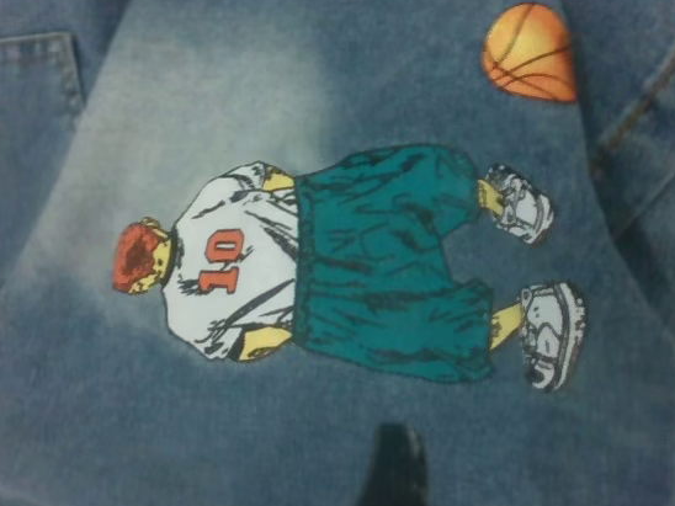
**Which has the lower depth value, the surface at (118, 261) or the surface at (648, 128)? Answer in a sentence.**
The nearer one is the surface at (648, 128).

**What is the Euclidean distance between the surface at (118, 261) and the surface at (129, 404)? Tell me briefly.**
Somewhere around 4.9 cm.

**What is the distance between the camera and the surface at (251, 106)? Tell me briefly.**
Depth: 24.1 cm.

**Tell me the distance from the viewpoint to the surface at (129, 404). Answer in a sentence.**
It's about 24.2 cm away.

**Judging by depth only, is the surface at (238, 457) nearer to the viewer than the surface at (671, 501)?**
No.

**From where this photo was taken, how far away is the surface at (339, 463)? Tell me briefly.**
20.2 cm, roughly.

